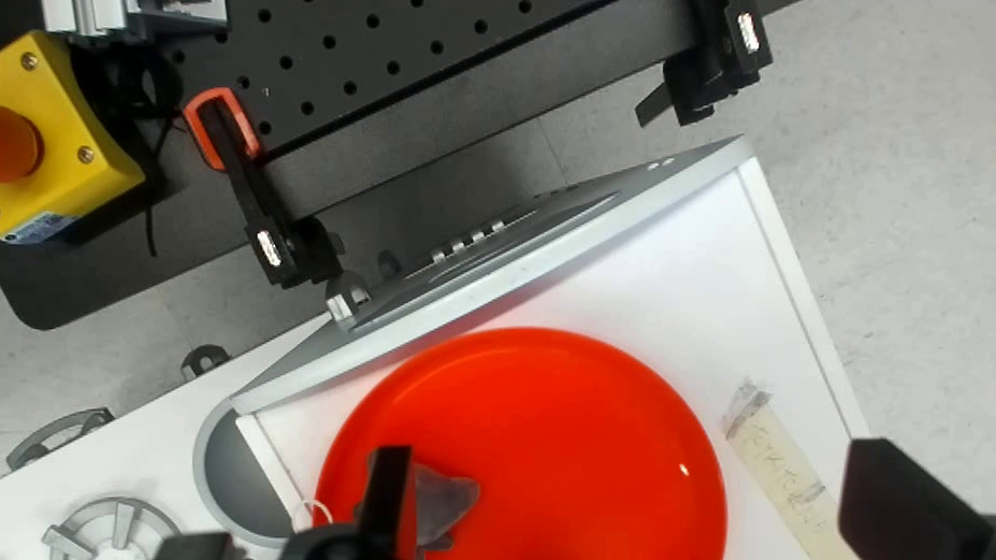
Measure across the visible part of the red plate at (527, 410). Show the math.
Physical size ≈ 17.3 cm
Opposite edges: (350, 418), (725, 519)
Apparent size = √((725 − 350)² + (519 − 418)²) = 388 px
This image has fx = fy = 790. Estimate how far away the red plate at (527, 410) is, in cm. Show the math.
Distance = focal length × physical size / apparent size = 790 × 17.3 / 388 = 35.2 cm
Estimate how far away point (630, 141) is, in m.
1.100
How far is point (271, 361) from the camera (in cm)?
73.8
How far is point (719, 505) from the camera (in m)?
0.350
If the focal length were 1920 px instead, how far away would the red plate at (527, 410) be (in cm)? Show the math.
Distance = focal length × physical size / apparent size = 1920 × 17.3 / 388 = 85.6 cm
